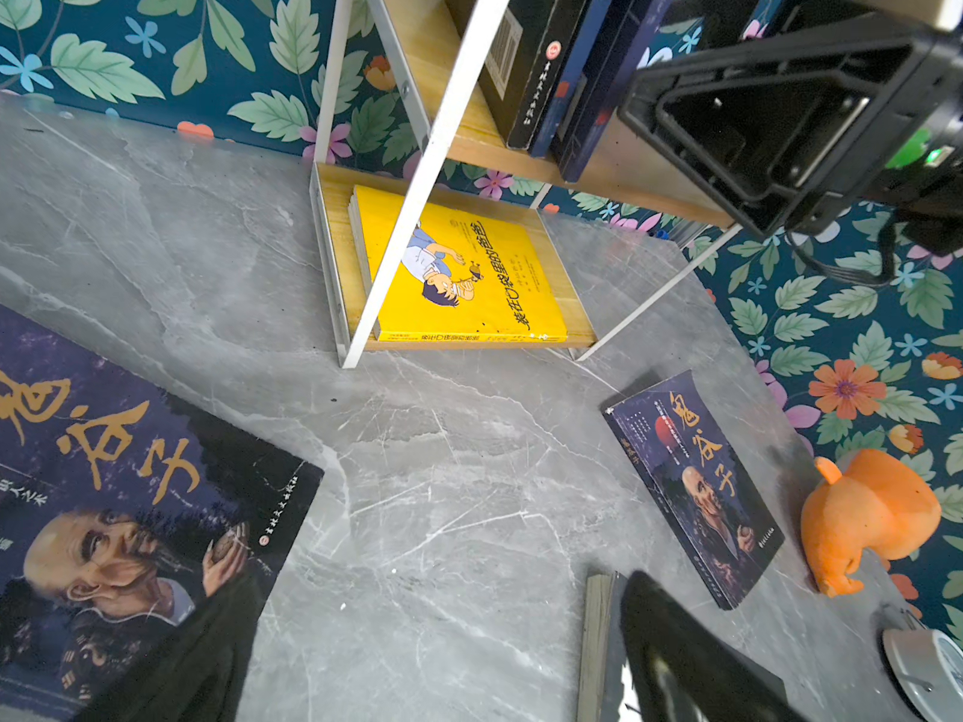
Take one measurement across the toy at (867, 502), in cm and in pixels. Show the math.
True size ≈ 17.2 cm
Endpoints: (804, 549), (912, 470)
Apparent size = √((912 - 804)² + (549 - 470)²) = 134 px
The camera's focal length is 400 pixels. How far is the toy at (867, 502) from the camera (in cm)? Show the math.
Depth = focal length · true size / apparent size = 400 · 17.2 / 134 = 51.3 cm
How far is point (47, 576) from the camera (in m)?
0.201
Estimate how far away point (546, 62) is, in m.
0.174
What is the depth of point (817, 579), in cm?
47.4
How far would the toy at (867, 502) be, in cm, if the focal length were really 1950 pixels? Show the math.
Depth = focal length · true size / apparent size = 1950 · 17.2 / 134 = 250.3 cm
